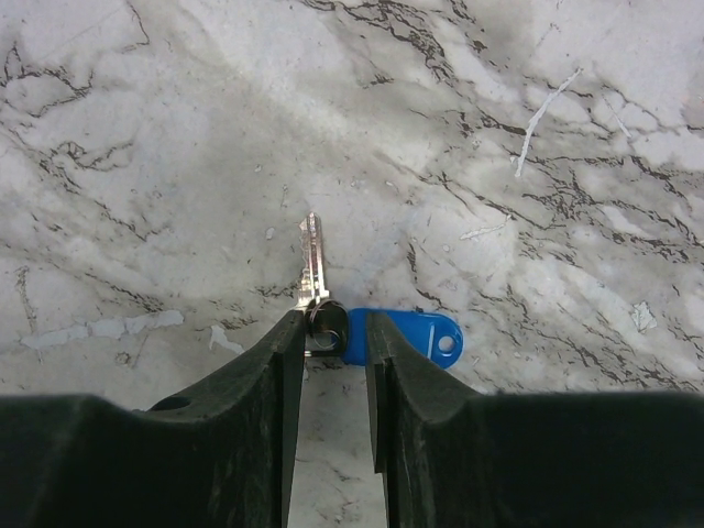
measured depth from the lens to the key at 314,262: 0.160 metres
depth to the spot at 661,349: 0.163 metres
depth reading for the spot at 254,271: 0.160 metres
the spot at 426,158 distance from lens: 0.155 metres
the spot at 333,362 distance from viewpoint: 0.164 metres
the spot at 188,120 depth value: 0.154 metres
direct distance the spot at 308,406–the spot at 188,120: 0.115 metres
